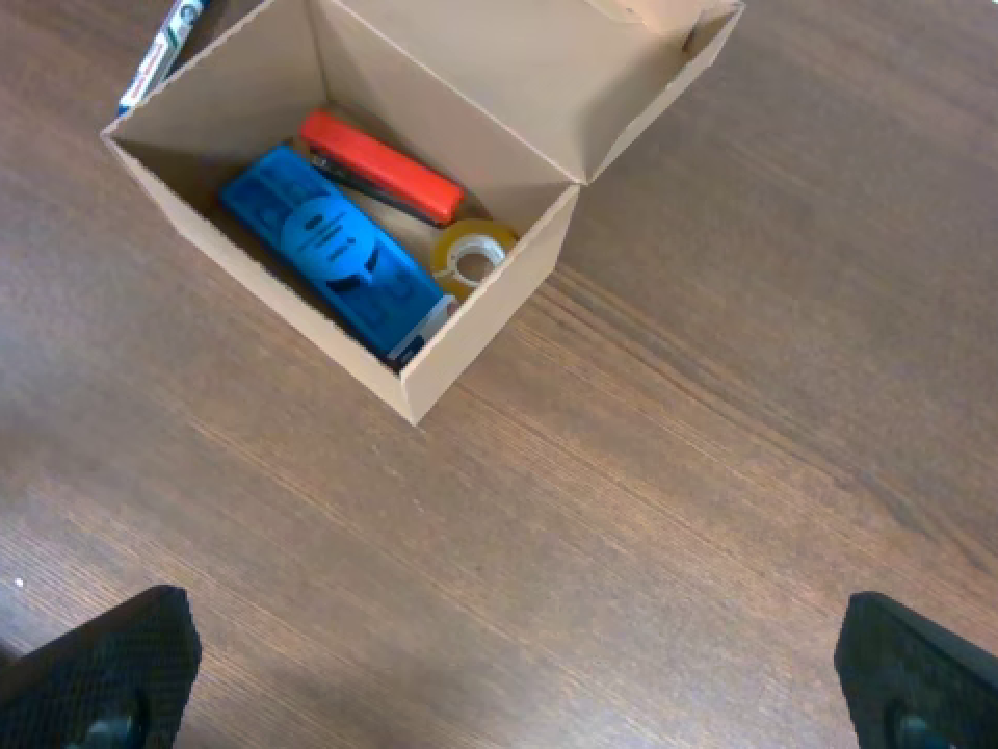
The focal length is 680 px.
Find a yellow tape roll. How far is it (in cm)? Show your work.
Location: (477, 238)
Edge pixels: (438, 282), (498, 222)
Span in pixels = √((498 − 438)² + (282 − 222)²) = 85 px
Real span ≈ 5.3 cm
Distance = focal length × real span / span in pixels = 680 × 5.3 / 85 = 42.4 cm
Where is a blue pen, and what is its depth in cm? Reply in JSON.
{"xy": [167, 42], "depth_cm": 43.4}
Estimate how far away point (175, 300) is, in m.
0.404
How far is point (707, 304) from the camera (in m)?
0.435
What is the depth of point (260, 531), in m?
0.373
